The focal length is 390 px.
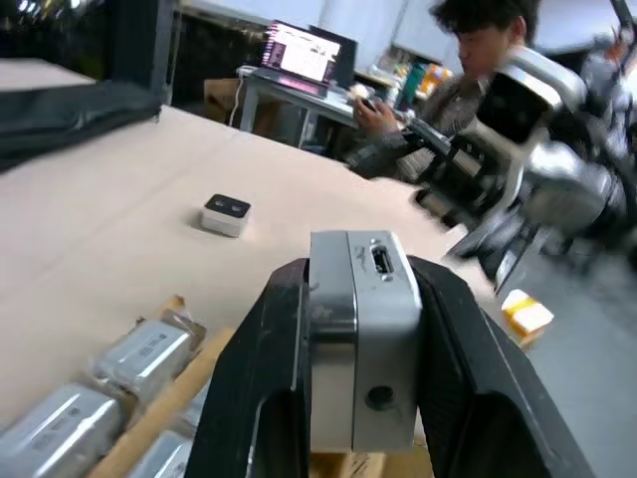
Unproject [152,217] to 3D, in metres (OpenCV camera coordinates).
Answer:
(-0.157, -0.022, 0.373)

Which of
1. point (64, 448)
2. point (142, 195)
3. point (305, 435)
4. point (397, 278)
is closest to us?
point (305, 435)

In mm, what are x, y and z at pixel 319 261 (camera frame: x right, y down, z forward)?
(0, 5, 91)

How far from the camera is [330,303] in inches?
3.05

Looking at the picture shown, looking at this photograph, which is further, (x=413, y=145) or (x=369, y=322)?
(x=413, y=145)

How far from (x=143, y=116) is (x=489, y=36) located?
0.785 m

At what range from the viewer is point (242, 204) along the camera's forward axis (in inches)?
15.80

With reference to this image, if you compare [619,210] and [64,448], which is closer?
[64,448]

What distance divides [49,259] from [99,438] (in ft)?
0.611

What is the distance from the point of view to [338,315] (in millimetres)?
75

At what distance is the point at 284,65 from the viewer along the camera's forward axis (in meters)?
1.471

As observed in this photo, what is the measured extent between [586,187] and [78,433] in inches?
14.01

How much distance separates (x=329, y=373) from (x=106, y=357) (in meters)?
0.144

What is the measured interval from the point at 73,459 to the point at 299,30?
5.005 feet

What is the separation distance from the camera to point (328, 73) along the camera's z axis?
1.467m

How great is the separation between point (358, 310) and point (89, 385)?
5.75 inches

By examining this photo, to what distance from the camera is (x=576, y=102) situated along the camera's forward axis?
0.711 feet

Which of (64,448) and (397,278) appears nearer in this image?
(397,278)

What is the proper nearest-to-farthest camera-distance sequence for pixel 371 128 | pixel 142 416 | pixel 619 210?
pixel 142 416 < pixel 619 210 < pixel 371 128

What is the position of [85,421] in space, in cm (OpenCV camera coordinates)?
(-9.1, 7.1, 15.1)

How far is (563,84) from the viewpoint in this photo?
0.692 ft

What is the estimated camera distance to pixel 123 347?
0.186 meters

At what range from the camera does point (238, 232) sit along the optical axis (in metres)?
0.383
